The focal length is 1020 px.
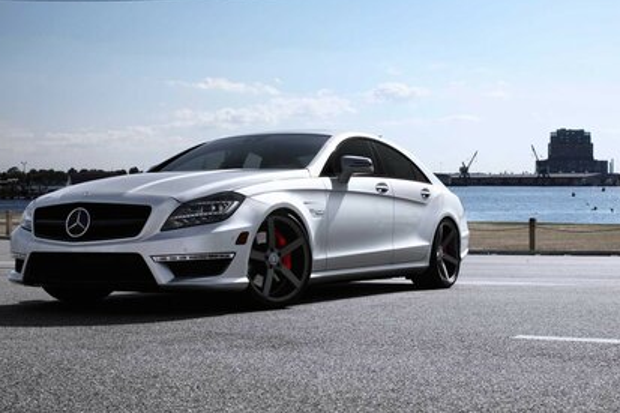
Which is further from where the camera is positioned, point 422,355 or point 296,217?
point 296,217

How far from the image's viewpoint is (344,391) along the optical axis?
5065mm

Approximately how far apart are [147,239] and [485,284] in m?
4.93

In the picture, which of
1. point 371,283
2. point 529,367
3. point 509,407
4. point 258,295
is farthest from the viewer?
point 371,283

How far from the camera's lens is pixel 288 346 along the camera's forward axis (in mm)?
6607

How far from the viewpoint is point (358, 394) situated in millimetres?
4984

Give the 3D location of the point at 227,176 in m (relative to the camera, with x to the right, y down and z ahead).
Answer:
(-0.71, -0.26, 8.79)

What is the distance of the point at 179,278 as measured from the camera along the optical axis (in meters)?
8.11

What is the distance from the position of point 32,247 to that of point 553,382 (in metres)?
4.89

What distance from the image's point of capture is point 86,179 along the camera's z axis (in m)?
10.4

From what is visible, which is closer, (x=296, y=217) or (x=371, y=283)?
(x=296, y=217)

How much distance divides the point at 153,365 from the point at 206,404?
3.91ft

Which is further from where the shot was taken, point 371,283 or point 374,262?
point 371,283

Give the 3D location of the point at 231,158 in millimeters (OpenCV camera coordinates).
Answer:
(-747, -461, 9839)

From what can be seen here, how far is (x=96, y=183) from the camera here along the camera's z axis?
8.95 meters

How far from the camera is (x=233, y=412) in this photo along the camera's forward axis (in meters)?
4.61

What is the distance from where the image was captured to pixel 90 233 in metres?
8.32

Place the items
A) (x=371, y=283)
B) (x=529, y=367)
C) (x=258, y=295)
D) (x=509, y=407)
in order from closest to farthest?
(x=509, y=407), (x=529, y=367), (x=258, y=295), (x=371, y=283)

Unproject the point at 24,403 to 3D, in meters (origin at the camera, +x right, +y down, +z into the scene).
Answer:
(-1.32, 0.91, 4.84)

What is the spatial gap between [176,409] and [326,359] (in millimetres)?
1525

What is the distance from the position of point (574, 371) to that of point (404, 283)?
6.34 m

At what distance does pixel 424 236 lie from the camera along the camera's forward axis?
10.8 metres

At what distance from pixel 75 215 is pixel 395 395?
4.25 meters
